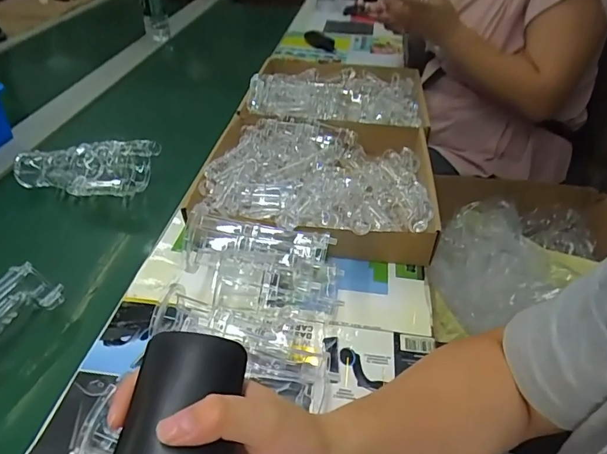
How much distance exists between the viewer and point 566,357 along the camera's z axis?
1.014ft

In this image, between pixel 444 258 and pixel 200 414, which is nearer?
pixel 200 414

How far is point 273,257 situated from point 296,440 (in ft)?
0.759

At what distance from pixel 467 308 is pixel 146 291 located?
50.6 cm

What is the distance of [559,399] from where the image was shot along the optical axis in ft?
1.049

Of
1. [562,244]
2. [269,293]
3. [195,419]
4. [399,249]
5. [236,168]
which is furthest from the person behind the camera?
[562,244]

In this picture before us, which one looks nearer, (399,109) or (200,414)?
(200,414)

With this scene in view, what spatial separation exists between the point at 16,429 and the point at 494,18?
89.6 centimetres

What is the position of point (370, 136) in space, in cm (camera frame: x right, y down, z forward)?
(11.0, -14.9, 72.3)

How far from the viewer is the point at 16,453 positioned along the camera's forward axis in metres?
0.446

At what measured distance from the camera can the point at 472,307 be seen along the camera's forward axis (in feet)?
2.385

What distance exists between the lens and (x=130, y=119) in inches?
62.17

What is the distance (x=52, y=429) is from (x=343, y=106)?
622mm

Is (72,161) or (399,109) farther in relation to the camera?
(399,109)

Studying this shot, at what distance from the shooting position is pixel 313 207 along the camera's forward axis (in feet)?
1.763

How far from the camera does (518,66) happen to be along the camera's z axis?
30.91 inches

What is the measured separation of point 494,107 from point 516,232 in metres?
0.247

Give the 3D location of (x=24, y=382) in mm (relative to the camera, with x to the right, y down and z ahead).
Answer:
(-286, 160, 458)

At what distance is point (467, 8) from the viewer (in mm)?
809

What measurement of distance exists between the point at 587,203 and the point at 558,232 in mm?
74

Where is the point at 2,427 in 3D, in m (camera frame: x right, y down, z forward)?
(-0.296, 0.197, 0.440)

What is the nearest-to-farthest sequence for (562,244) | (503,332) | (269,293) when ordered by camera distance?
1. (503,332)
2. (269,293)
3. (562,244)

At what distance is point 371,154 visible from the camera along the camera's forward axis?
2.404 ft
